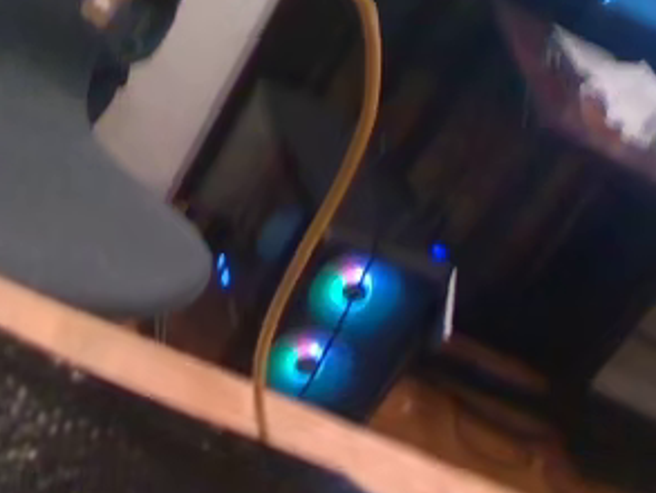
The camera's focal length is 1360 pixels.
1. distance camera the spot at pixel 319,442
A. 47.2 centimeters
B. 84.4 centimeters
B
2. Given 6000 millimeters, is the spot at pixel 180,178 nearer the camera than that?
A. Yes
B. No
A
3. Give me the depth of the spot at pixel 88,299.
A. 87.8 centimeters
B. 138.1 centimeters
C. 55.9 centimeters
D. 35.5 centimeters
B
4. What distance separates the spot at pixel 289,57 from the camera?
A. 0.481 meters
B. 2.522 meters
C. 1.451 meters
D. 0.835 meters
B
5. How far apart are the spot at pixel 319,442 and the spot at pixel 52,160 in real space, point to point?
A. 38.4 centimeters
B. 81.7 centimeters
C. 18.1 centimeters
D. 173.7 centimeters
B
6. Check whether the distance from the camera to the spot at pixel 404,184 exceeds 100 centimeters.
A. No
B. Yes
B
